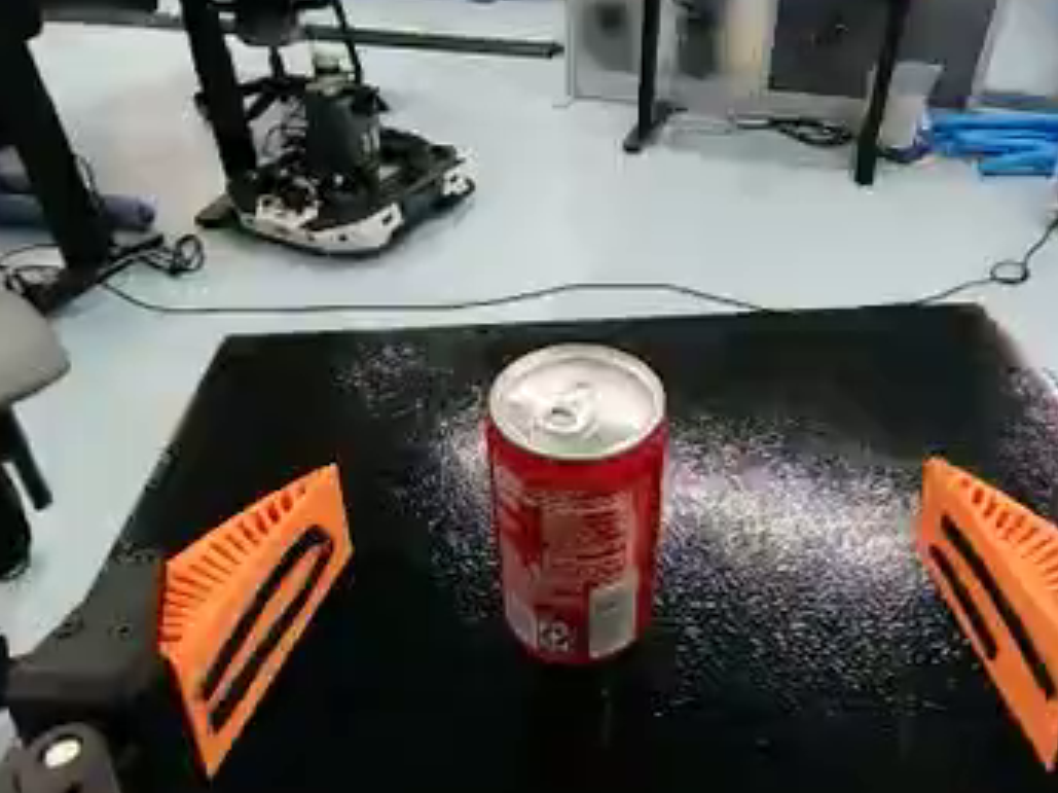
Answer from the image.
I need the width of the red can. Answer in millimeters. approximately 52 mm
What's the distance from my viewpoint to the red can in millimeters? approximately 228 mm
